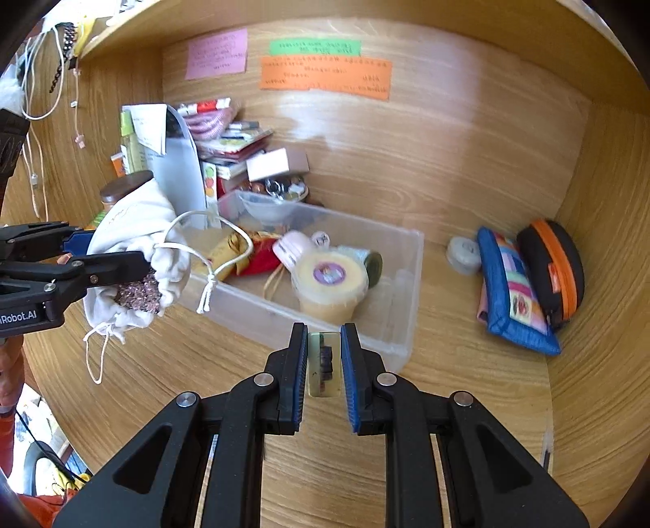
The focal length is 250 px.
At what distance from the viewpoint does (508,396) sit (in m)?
0.195

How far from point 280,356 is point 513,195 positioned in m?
0.404

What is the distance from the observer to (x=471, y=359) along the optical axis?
237 mm

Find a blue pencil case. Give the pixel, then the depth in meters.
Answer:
(512, 293), 0.229 meters

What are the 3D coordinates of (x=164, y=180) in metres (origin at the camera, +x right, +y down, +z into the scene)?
(-0.275, -0.156, 0.358)

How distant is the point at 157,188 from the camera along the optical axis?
14.9 centimetres

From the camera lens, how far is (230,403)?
65 millimetres

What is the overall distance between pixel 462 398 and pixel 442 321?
0.237 meters

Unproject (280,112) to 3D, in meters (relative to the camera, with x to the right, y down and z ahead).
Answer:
(-0.067, -0.260, 0.352)

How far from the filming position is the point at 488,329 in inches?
9.02

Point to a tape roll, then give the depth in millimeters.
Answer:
(463, 254), 342 millimeters

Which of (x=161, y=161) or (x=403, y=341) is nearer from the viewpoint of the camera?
(x=403, y=341)

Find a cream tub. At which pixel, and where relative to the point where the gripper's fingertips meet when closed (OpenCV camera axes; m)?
(331, 284), offset (0.008, -0.023, 0.087)

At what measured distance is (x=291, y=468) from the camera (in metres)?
0.151

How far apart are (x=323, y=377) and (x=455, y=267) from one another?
0.321m

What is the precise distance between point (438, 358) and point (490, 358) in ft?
0.250

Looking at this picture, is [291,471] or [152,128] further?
[152,128]

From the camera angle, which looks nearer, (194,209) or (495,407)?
(495,407)

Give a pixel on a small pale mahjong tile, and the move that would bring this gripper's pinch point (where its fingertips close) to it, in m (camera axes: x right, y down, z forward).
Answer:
(323, 366), offset (0.000, 0.010, -0.015)

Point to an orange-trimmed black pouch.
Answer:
(557, 268)

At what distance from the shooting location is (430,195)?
1.173ft

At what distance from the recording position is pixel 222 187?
0.348m
